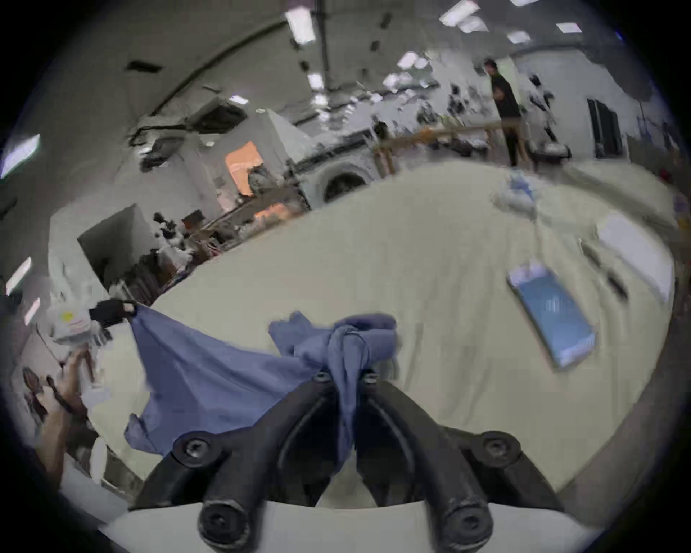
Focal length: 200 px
<question>At what distance from the camera does the spot at pixel (213,160) appear (metres)?</question>
<answer>5.1 meters</answer>
<question>At what distance from the camera does the spot at pixel (244,219) appear (metres)?</question>
<answer>1.7 meters</answer>
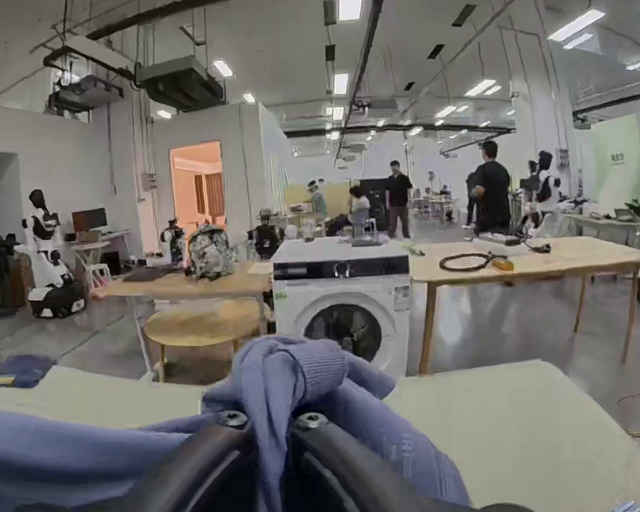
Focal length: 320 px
<question>At what distance from the camera does the spot at pixel (123,169) appear (metres)?</question>
<answer>5.4 meters</answer>
<question>At what distance from the camera does the spot at pixel (121,258) appear (metres)?</question>
<answer>5.3 meters</answer>
